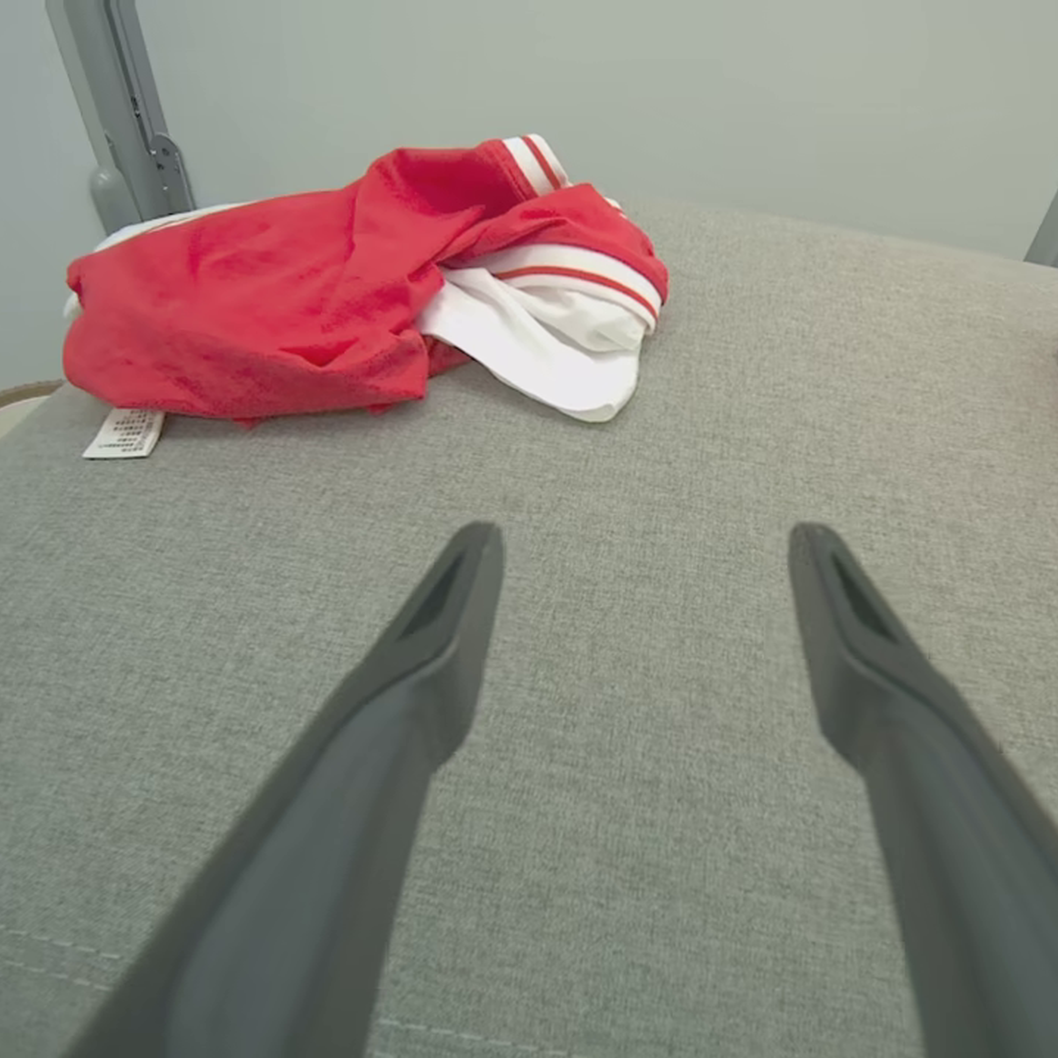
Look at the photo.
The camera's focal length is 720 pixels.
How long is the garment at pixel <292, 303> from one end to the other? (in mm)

Roughly 240 millimetres

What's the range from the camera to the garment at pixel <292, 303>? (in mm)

Roughly 286 millimetres

